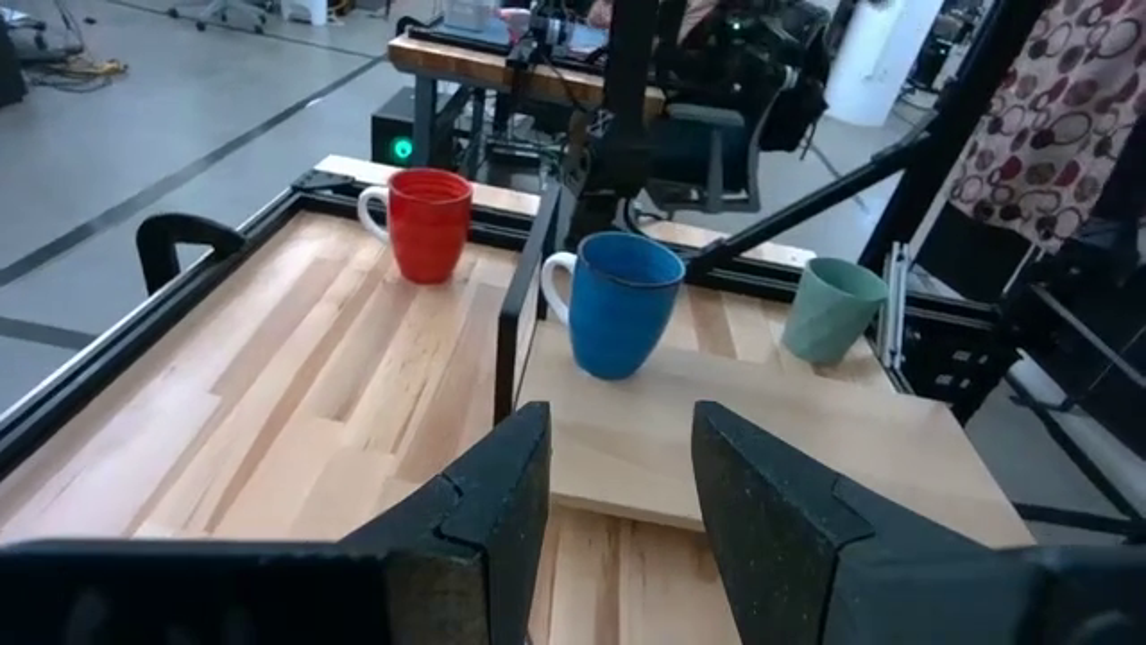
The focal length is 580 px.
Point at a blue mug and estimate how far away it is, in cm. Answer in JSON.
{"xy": [634, 319], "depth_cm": 45.1}
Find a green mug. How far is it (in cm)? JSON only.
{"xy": [842, 294], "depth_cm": 59.9}
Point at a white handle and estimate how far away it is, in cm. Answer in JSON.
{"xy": [563, 258], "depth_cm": 49.4}
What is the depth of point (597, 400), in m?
0.475
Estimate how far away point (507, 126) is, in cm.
281.8
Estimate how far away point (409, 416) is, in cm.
48.3
